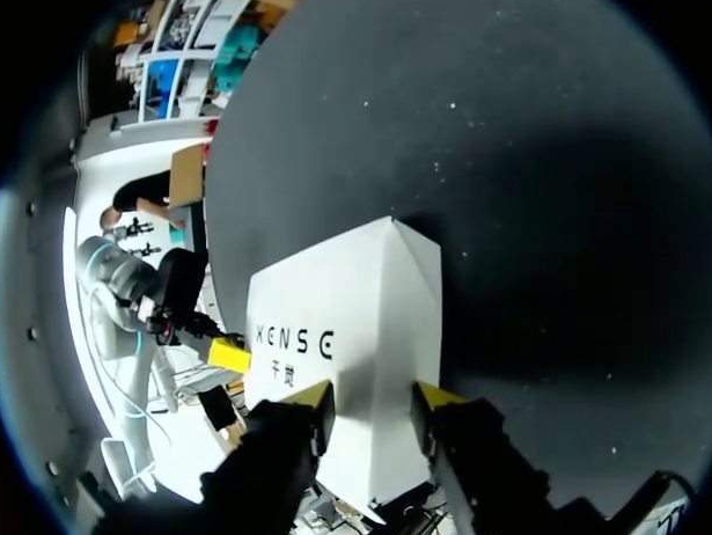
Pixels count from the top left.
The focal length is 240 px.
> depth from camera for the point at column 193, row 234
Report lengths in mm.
About 1091 millimetres.
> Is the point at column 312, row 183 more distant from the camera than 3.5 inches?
Yes.
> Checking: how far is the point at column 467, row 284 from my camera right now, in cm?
Approximately 12.0 centimetres.
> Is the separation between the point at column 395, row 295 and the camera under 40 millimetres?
No.
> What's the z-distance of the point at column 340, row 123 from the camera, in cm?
Somewhere near 17.2 centimetres.
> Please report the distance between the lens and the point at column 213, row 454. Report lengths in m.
Somewhere near 2.101 metres.
